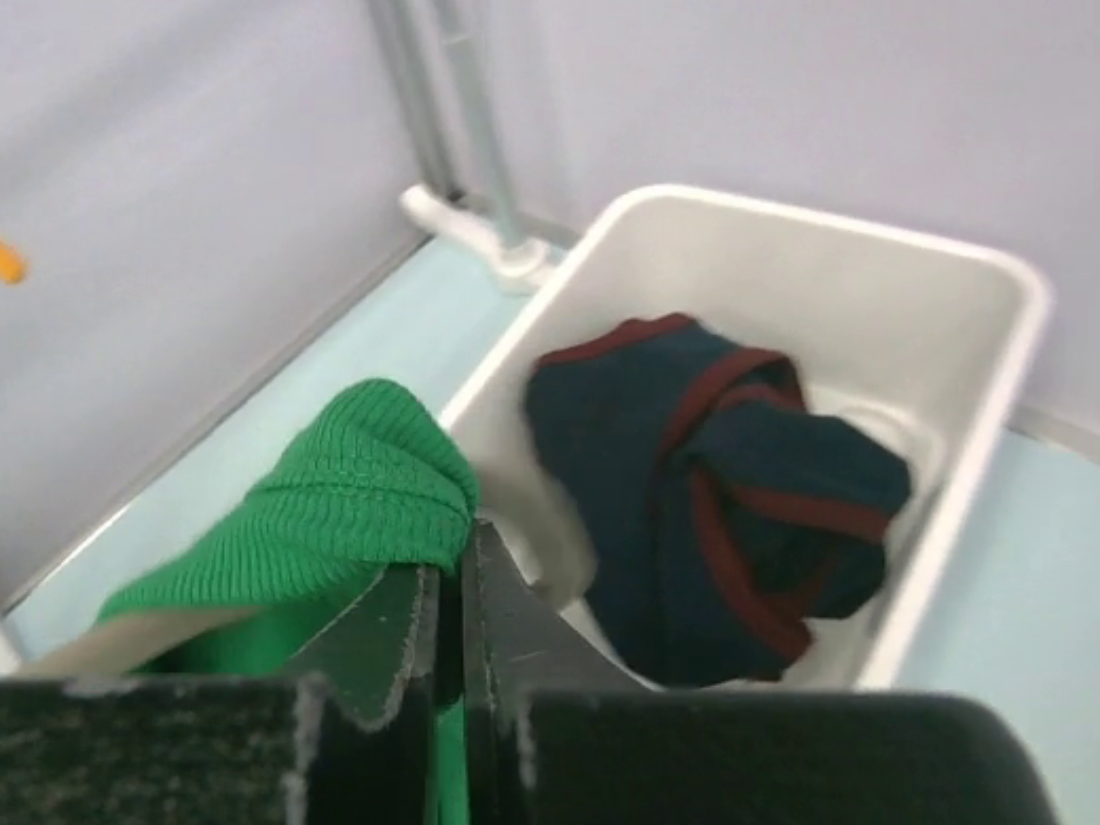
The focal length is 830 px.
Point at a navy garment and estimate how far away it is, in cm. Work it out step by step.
Position in the image: (735, 508)
Edge pixels: (591, 537), (873, 441)
Apparent size = sqrt((873 - 591)^2 + (537 - 441)^2) = 298 px
Real size ≈ 17.8 cm
Depth = focal length * real size / apparent size = 830 * 17.8 / 298 = 49.6 cm
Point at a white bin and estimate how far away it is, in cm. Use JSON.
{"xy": [908, 331], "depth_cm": 55.6}
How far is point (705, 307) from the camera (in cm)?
64.1
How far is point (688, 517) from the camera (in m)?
0.50
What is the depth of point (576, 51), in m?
0.68
